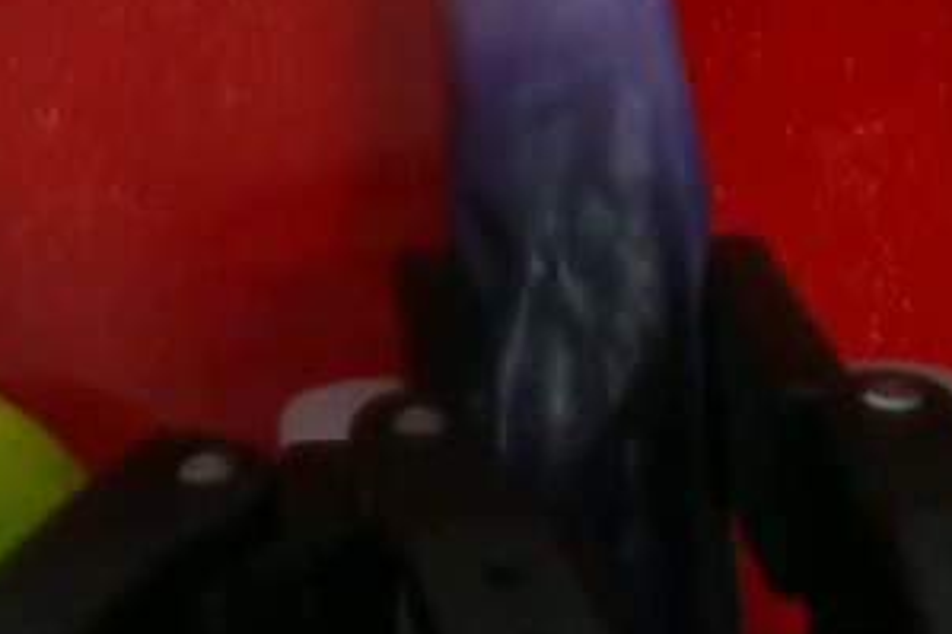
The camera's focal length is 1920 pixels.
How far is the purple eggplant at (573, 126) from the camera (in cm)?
19.0
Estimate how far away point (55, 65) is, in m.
0.24
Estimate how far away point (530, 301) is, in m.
0.18
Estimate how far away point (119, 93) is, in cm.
24.1
